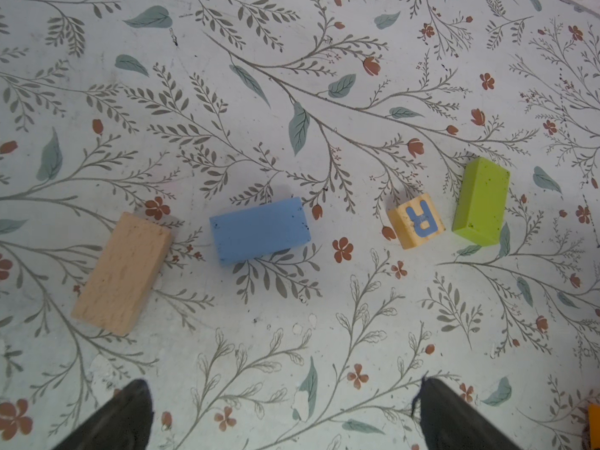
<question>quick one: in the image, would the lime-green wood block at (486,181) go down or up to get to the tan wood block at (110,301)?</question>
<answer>down</answer>
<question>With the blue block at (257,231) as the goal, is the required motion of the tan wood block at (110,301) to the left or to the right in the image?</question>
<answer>right</answer>
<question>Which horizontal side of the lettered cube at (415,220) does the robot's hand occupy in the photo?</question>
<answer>left</answer>
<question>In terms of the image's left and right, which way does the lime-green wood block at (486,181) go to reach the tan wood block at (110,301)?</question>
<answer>left</answer>
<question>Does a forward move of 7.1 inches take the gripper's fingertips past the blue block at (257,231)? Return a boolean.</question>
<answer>true</answer>
